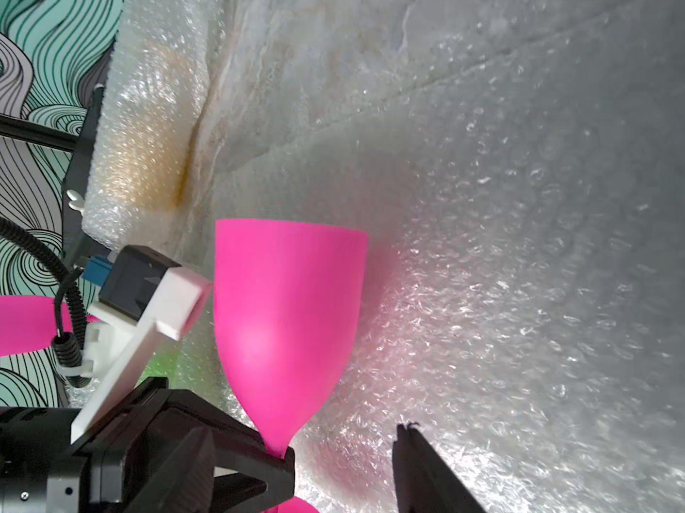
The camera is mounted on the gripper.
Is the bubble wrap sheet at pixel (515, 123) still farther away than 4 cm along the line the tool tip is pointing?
yes
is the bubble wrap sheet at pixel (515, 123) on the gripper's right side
yes
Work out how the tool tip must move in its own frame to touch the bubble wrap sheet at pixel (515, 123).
10.5 cm right, then 7.3 cm up, then 10.6 cm forward
